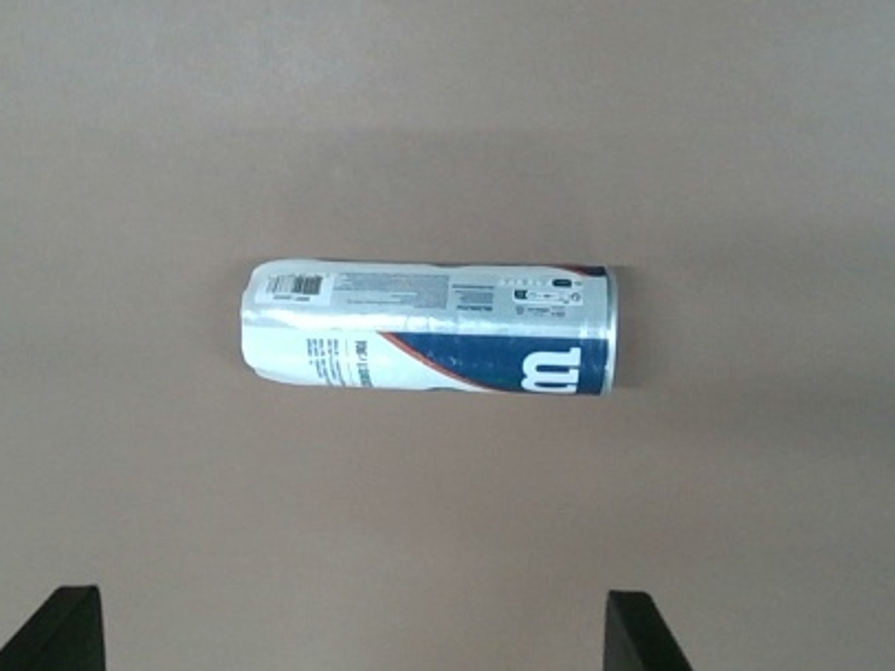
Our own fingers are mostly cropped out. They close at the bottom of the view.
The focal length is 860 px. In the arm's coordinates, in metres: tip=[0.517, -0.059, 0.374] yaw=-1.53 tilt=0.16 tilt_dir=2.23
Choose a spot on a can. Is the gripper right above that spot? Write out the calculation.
Can: at (471, 328)
Spot straight below the gripper: (461, 330)
Gap right in the image: about 0.005 m
Gap up in the image: about 0.001 m
Image right, in the arm's axes = (cos(yaw), sin(yaw)) = (cos(-1.53), sin(-1.53)) = (0.041, -0.999)
Image up, in the arm's axes = (-sin(yaw), cos(yaw)) = (0.999, 0.041)
Move = gap right * image right + gap up * image up = 0.005 * (0.041, -0.999) + 0.001 * (0.999, 0.041) = (0.001, -0.005) m
Target = tip + move = (0.517, -0.059) + (0.001, -0.005) = (0.518, -0.064) m
Length of the move = sqrt(0.001^2 + (-0.005)^2) = 0.005 m
Lined up (within 0.02 m)? 0.005 < 0.02, so yes
